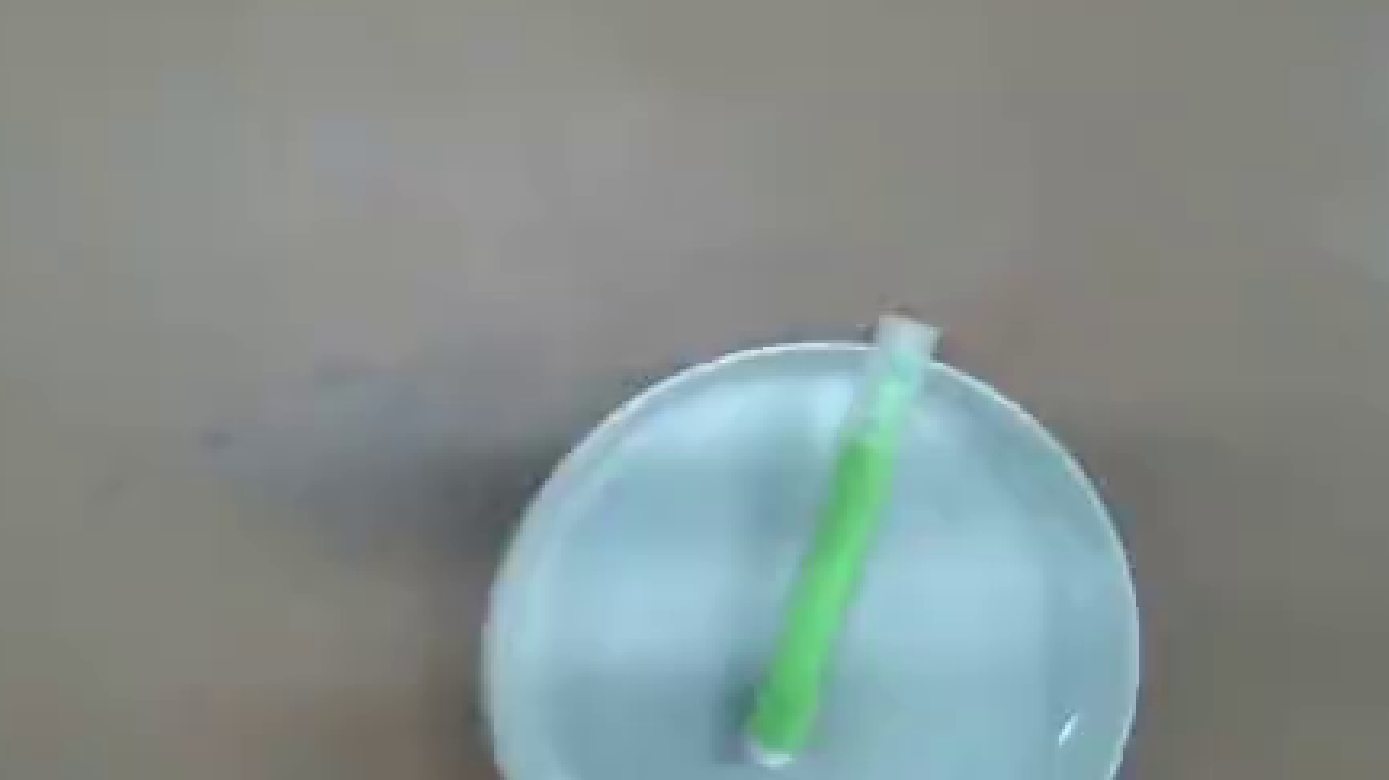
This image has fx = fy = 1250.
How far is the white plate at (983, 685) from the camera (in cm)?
35.7
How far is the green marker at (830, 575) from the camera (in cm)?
35.8
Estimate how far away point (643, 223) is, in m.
0.355
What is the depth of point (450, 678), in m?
0.366
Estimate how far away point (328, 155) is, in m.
0.350
